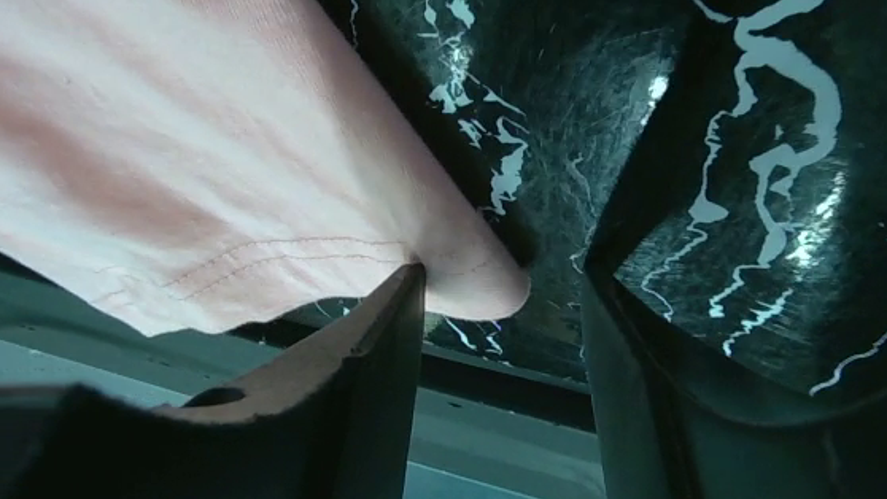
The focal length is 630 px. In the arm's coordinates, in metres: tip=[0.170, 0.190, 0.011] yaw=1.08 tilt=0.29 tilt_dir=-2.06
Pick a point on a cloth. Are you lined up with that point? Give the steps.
Cloth: at (207, 167)
Where the gripper would land: (501, 278)
Error right in the picture ≈ -0.068 m
Error up in the picture ≈ 0.023 m
Picture right, in the arm's axes = (cos(yaw), sin(yaw)) = (cos(1.08), sin(1.08)) = (0.471, 0.882)
Picture up, in the arm's axes = (-sin(yaw), cos(yaw)) = (-0.882, 0.471)
Move = error right · picture right + error up · picture up = -0.068 · (0.471, 0.882) + 0.023 · (-0.882, 0.471) = (-0.052, -0.049) m
New position = tip + move = (0.170, 0.190) + (-0.052, -0.049) = (0.118, 0.141) m
Distance to move = √((-0.052)² + (-0.049)²) = 0.071 m
Lined up (within 0.02 m)? 0.071 ≥ 0.02, so no
